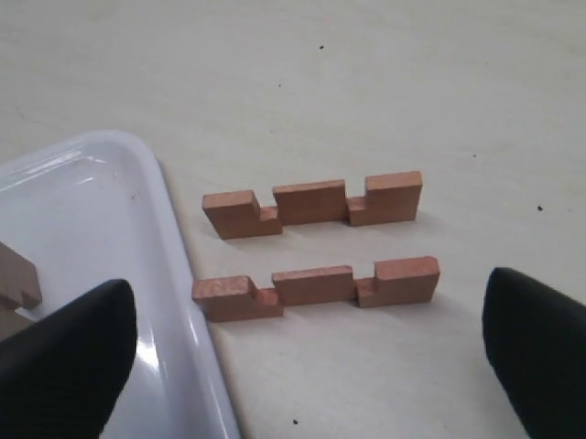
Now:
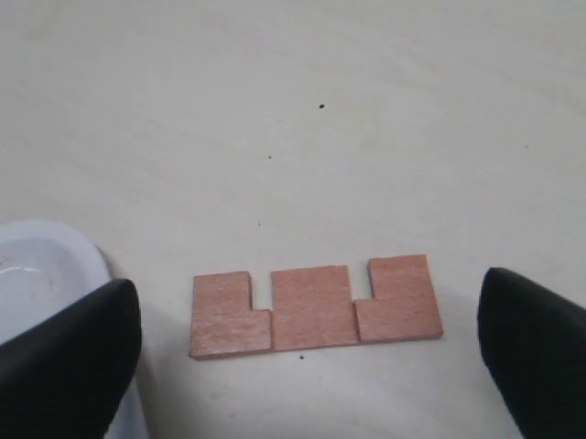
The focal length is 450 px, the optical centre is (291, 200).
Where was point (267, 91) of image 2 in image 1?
[279, 39]
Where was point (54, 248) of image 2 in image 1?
[116, 148]
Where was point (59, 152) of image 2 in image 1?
[117, 91]
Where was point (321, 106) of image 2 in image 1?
[321, 47]
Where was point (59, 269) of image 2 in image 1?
[120, 164]
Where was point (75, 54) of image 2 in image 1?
[128, 24]
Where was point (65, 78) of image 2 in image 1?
[121, 40]
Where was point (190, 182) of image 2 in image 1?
[218, 106]
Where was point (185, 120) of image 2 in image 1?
[214, 64]
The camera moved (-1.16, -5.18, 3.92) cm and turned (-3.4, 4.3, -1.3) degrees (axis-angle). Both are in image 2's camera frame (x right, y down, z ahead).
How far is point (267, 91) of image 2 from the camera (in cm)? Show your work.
In image 1: (279, 39)
Lens distortion: small
Corrected for the turn = (279, 39) rotated by (3.4, -4.3, 1.3) degrees = (248, 7)
Parallax in y = 7 − 91 = -84 px
Pixels from centre = 7 − 200 = -193 px
Depth = (focal length × move down − pixels from centre × move ahead) ÷ parallax = (450 × (-5.18) − (-193) × 3.92) ÷ (-84) = (-2331 − (-756.56)) ÷ (-84) = -1574.44 ÷ (-84) = 18.7 cm
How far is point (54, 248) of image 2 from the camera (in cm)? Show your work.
In image 1: (116, 148)
Lens distortion: small
Corrected for the turn = (116, 148) rotated by (3.4, -4.3, 1.3) degrees = (76, 114)
Parallax in y = 114 − 248 = -134 px
Pixels from centre = 114 − 200 = -86 px
Depth = (focal length × move down − pixels from centre × move ahead) ÷ parallax = (450 × (-5.18) − (-86) × 3.92) ÷ (-134) = (-2331 − (-337.12)) ÷ (-134) = -1993.88 ÷ (-134) = 14.9 cm
